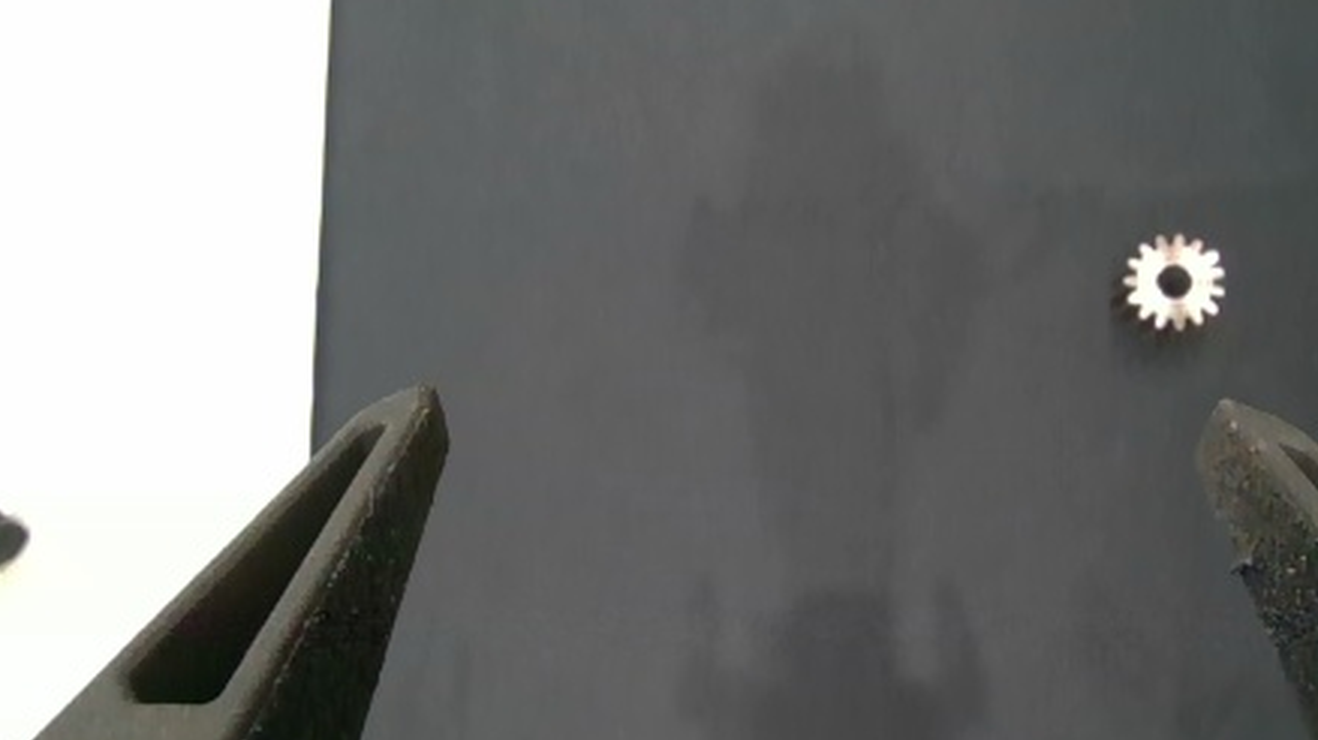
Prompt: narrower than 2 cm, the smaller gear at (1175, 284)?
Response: no

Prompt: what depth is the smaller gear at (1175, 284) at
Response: Approximately 42.5 cm.

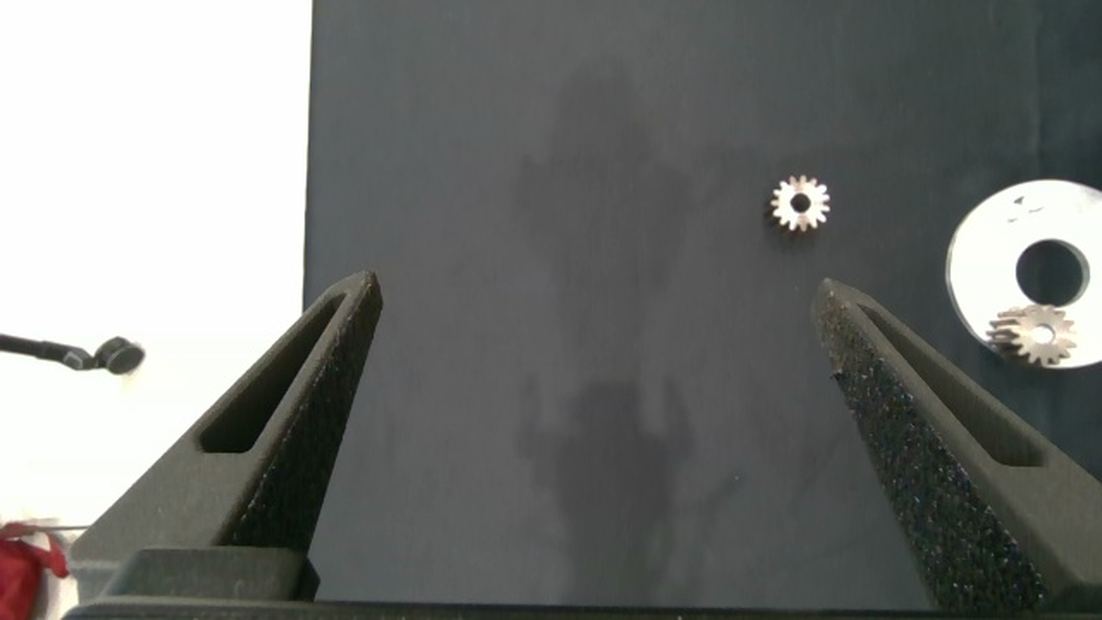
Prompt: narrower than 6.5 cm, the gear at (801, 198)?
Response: yes

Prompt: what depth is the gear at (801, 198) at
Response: Approximately 41.6 cm.

